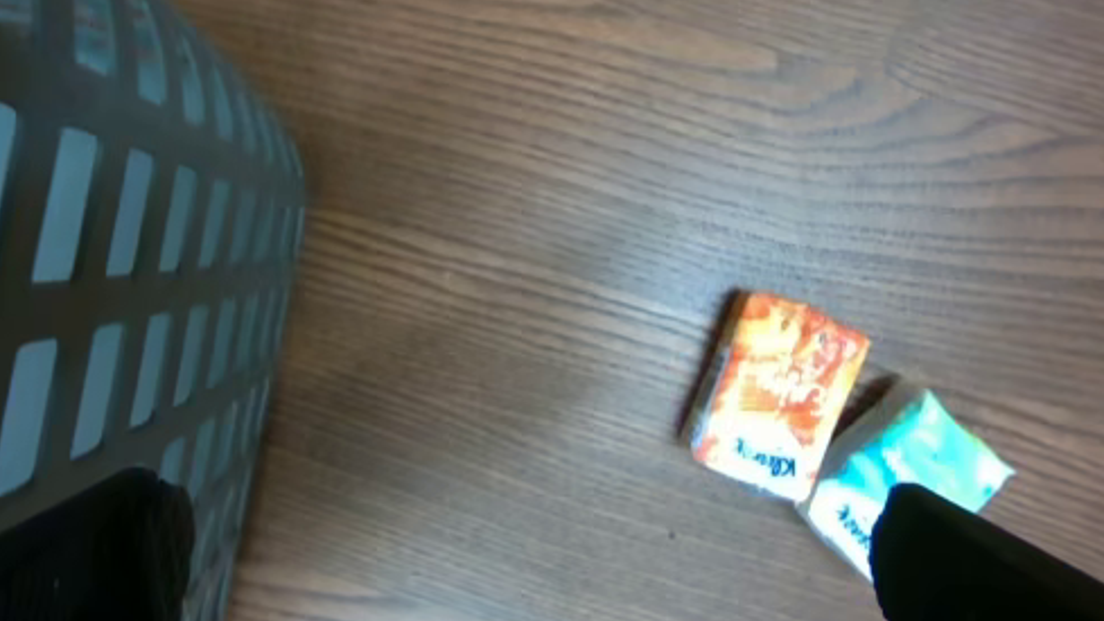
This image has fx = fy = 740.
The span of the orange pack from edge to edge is 5 cm.
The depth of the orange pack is 30 cm.
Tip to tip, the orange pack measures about 8 cm.
